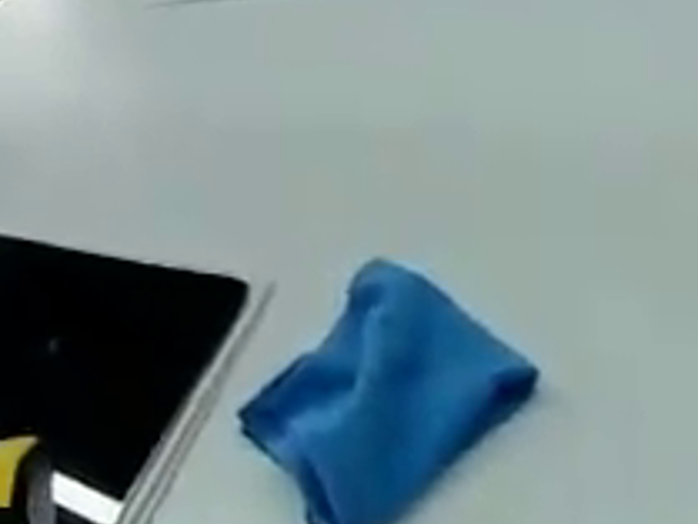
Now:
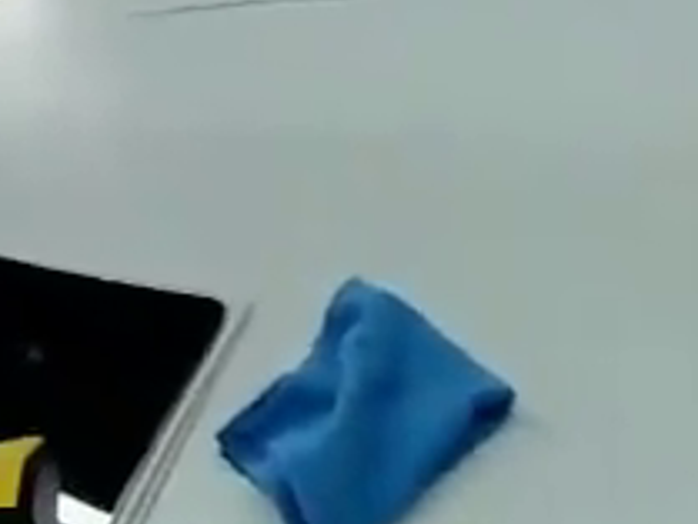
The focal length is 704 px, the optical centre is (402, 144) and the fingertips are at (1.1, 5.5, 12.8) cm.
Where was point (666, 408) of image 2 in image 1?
[686, 391]
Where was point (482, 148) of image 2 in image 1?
[503, 133]
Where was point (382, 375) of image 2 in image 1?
[404, 355]
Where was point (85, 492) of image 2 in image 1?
[96, 478]
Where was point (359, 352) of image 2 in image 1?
[380, 331]
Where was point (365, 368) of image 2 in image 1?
[386, 348]
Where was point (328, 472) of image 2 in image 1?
[349, 449]
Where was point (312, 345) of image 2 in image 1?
[333, 325]
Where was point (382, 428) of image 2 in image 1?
[403, 407]
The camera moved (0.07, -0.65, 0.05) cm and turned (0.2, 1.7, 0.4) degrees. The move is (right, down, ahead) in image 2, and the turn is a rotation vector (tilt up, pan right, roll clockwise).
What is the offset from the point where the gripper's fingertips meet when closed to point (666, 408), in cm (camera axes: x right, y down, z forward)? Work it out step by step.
Match in image 1: (686, 391)
Lens distortion: too large to triangulate
Depth by eye ≈ 22.4 cm
Right of the camera ≈ 9.3 cm
Down from the camera ≈ 9.4 cm
Offset = (right, down, depth) − fingertips = (9.3, 9.4, 22.4) − (1.1, 5.5, 12.8) = (8.2, 3.9, 9.6) cm
Between the fingers? no
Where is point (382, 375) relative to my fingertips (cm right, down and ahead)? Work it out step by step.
Match in image 1: (404, 355)
Lens distortion: too large to triangulate
Depth by eye ≈ 23.7 cm
Right of the camera ≈ -0.7 cm
Down from the camera ≈ 8.1 cm
Offset = (right, down, depth) − fingertips = (-0.7, 8.1, 23.7) − (1.1, 5.5, 12.8) = (-1.8, 2.6, 10.9) cm
Between the fingers? no
